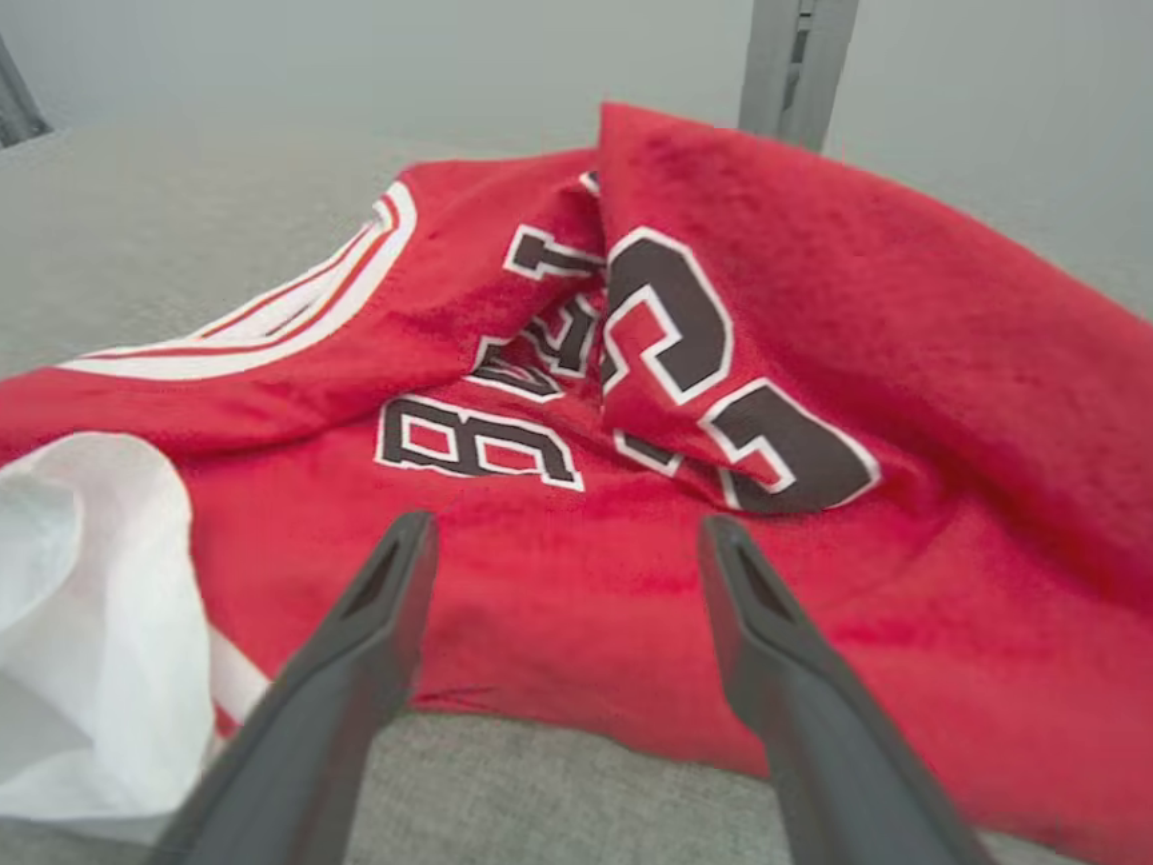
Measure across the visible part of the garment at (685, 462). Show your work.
Actual size ≈ 14.7 cm
Opposite edges: (621, 740), (761, 140)
Apparent size = √((761 - 621)² + (740 - 140)²) = 616 px
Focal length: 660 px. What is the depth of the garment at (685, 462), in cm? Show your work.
Distance = focal length × actual size / apparent size = 660 × 14.7 / 616 = 15.8 cm
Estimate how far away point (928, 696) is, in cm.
13.3
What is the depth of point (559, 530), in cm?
17.5
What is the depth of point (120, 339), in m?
0.25
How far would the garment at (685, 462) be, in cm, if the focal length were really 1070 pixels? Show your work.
Distance = focal length × actual size / apparent size = 1070 × 14.7 / 616 = 25.5 cm
